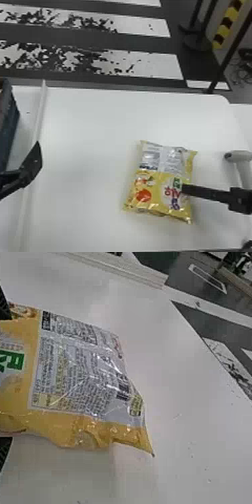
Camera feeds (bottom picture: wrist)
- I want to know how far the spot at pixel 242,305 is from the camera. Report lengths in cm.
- The spot at pixel 242,305 sits about 546.7 cm away.
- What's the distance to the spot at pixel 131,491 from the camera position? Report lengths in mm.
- 221 mm, roughly.
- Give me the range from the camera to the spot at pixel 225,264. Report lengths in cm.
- 963.6 cm.
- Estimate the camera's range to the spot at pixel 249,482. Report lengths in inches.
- The spot at pixel 249,482 sits about 12.2 in away.
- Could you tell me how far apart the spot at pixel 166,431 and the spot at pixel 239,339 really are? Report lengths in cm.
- Roughly 360.8 cm in a straight line.
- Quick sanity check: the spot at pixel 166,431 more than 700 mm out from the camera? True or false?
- false
